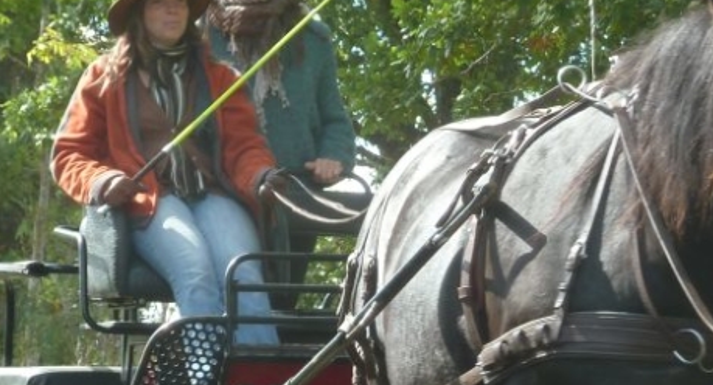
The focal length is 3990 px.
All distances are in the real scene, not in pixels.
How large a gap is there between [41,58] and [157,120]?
58.6ft

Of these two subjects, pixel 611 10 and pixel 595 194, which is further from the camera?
pixel 611 10

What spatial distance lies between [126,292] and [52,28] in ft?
61.1

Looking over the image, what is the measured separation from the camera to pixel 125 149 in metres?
12.3

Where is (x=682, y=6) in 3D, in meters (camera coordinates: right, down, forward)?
(1.53, -0.87, 18.69)

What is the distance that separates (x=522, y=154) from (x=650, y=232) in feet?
3.79

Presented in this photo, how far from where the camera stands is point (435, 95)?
23.4 meters

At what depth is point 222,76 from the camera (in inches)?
495

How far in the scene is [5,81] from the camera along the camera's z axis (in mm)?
44714

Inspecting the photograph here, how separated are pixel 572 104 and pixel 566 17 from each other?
10.5m

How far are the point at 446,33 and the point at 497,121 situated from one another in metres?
9.92

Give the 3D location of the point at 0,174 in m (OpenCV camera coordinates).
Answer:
(-3.41, -0.17, 38.22)

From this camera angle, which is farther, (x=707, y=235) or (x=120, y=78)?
(x=120, y=78)

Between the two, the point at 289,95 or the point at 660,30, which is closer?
the point at 660,30

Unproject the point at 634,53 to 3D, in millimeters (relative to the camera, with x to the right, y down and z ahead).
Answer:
(588, -294, 8438)

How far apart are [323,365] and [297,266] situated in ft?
9.83

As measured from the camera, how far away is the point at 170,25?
1239 cm

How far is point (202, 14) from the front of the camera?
12.7 meters

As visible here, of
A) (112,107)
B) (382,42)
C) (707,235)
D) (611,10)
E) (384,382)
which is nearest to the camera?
(707,235)

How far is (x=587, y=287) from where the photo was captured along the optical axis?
7987 mm

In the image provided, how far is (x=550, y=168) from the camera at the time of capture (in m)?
8.64

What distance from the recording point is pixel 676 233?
7.63 metres

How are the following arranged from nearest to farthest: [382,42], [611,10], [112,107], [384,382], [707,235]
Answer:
[707,235]
[384,382]
[112,107]
[611,10]
[382,42]
